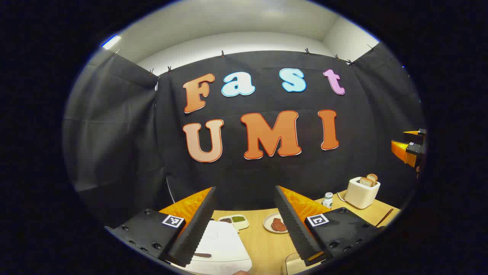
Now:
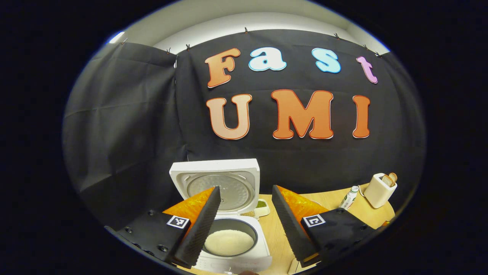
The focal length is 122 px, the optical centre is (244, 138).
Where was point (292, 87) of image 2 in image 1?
[260, 110]
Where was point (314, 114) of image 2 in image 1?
[281, 134]
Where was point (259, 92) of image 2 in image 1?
[230, 117]
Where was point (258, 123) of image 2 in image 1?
[230, 146]
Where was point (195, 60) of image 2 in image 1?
[175, 84]
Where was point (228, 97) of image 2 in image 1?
[202, 122]
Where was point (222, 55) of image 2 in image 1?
[198, 80]
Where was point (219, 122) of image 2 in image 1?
[195, 146]
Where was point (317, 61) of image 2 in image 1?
[283, 82]
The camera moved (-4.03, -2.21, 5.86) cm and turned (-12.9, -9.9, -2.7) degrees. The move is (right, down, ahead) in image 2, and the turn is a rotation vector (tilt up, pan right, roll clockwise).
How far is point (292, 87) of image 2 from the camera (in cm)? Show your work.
Match in image 1: (260, 110)
Lens distortion: too large to triangulate
Depth ≈ 59.5 cm
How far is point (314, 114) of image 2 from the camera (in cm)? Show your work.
Match in image 1: (281, 134)
Lens distortion: too large to triangulate
Depth ≈ 57.3 cm
